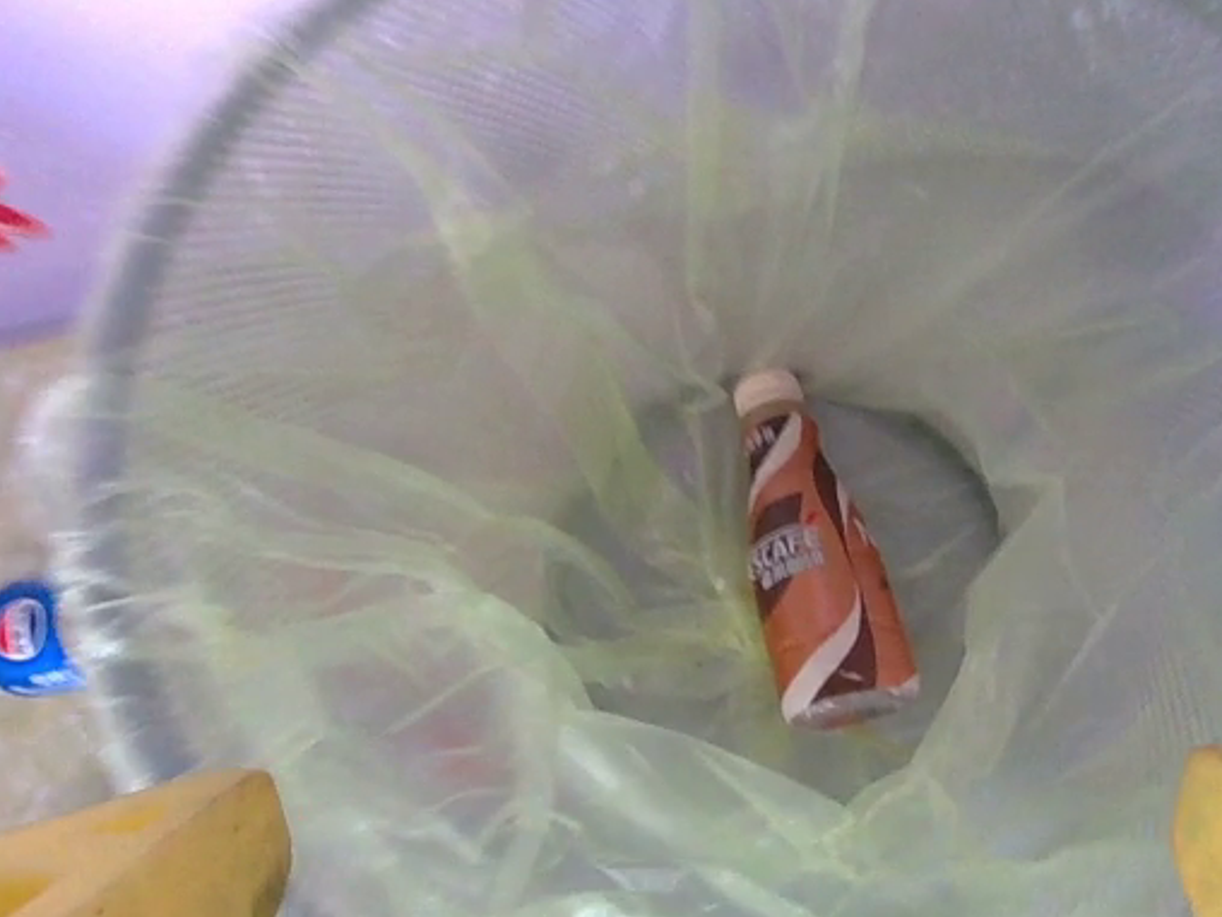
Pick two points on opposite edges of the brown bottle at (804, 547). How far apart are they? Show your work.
Real span ≈ 5.2 cm
Endpoints: (748, 562), (867, 531)
Span in the image = sqrt((867 - 748)^2 + (562 - 531)^2) = 123 px
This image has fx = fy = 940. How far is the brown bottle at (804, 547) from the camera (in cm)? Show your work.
Depth = focal length * real span / span in the image = 940 * 5.2 / 123 = 39.7 cm
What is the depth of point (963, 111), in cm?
26.0
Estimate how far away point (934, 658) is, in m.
0.425
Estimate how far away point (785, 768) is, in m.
0.418
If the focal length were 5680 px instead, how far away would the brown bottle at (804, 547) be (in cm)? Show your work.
Depth = focal length * real span / span in the image = 5680 * 5.2 / 123 = 240.1 cm
